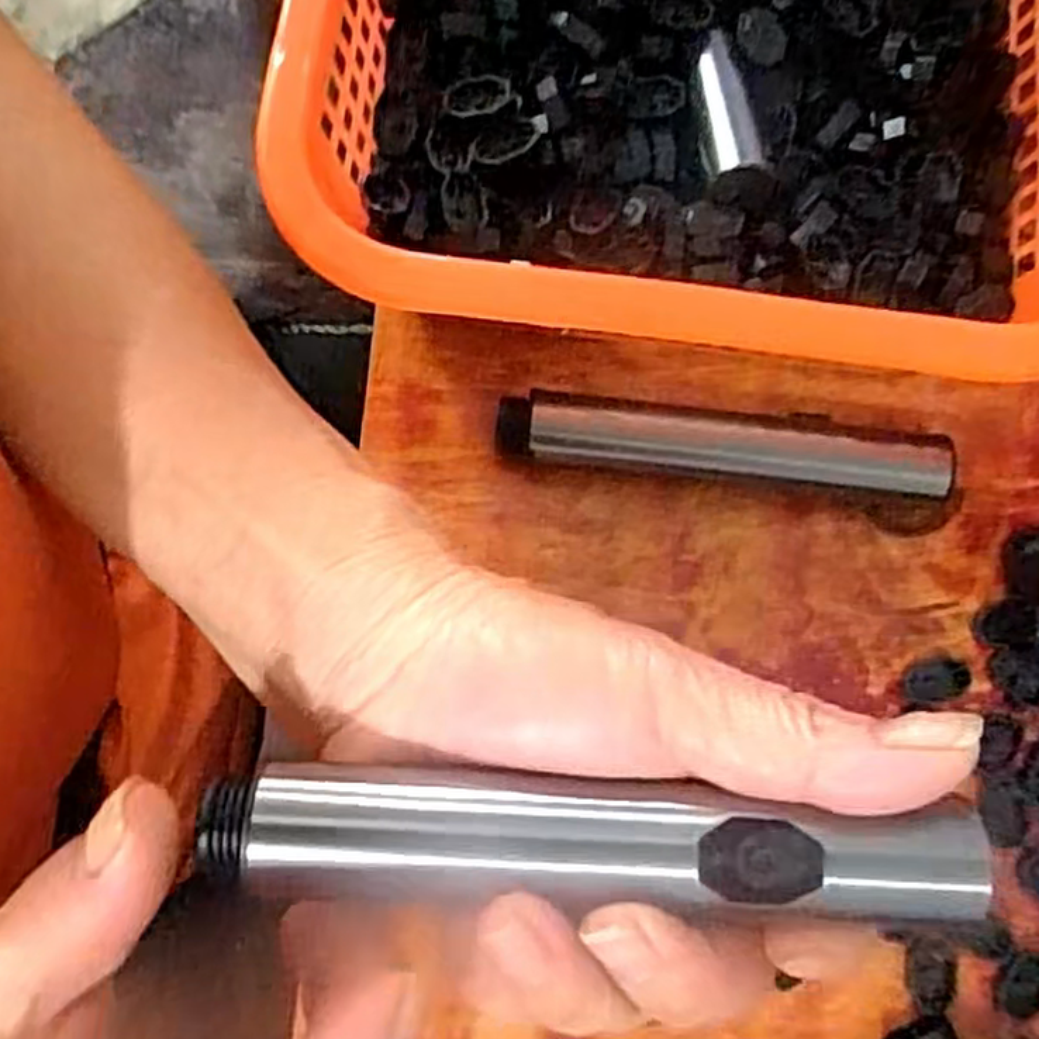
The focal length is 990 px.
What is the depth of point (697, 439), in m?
0.327
